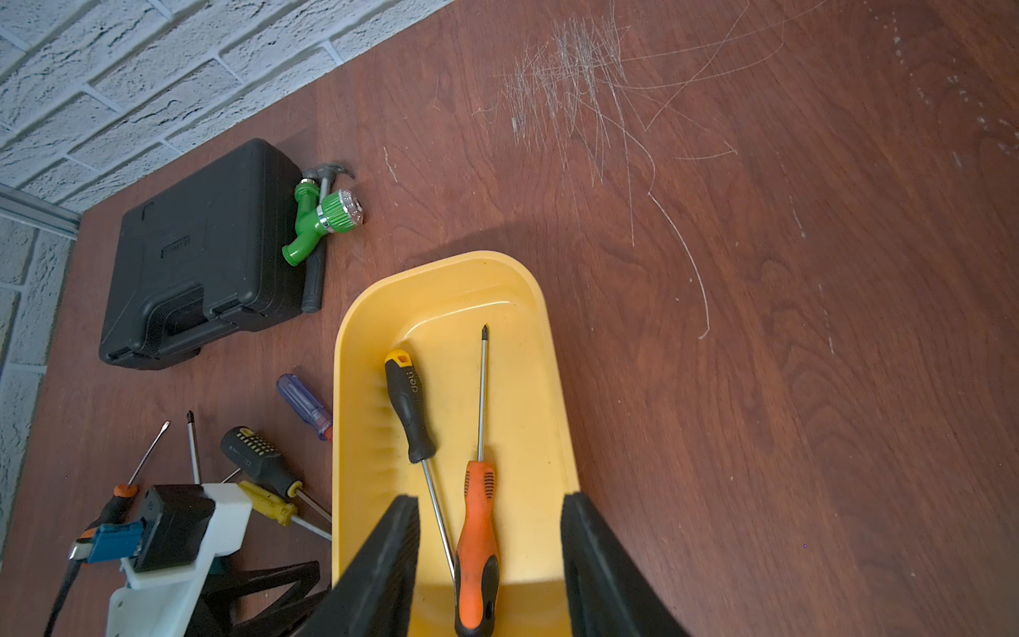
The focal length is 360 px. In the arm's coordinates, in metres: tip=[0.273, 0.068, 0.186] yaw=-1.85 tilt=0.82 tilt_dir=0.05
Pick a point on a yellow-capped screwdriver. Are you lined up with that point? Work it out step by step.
Yellow-capped screwdriver: at (412, 407)
Going straight down, the gripper lands at: (560, 473)
Gap right in the image ≈ -0.124 m
Gap up in the image ≈ 0.038 m
Image right, in the arm's axes = (cos(yaw), sin(yaw)) = (cos(-1.85), sin(-1.85)) = (-0.276, -0.961)
Image up, in the arm's axes = (-sin(yaw), cos(yaw)) = (0.961, -0.276)
Move = gap right × image right + gap up × image up = -0.124 × (-0.276, -0.961) + 0.038 × (0.961, -0.276) = (0.071, 0.109) m
Target = tip + move = (0.273, 0.068) + (0.071, 0.109) = (0.344, 0.177) m
Length of the move = √(0.071² + 0.109²) = 0.130 m
Lined up (within 0.02 m)? 0.130 ≥ 0.02, so no
